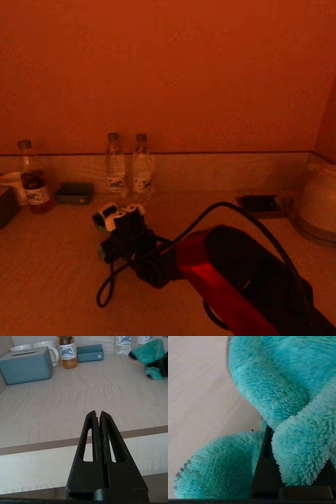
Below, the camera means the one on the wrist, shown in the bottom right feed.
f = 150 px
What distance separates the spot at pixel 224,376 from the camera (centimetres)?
I'd say 13.6 centimetres.
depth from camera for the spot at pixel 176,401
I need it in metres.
Around 0.124 metres.
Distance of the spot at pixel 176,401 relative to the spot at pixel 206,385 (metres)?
approx 0.025 metres
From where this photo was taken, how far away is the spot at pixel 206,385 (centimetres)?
Close to 12.9 centimetres.
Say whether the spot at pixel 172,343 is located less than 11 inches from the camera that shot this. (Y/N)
Y
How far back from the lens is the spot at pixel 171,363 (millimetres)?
Approximately 135 millimetres.
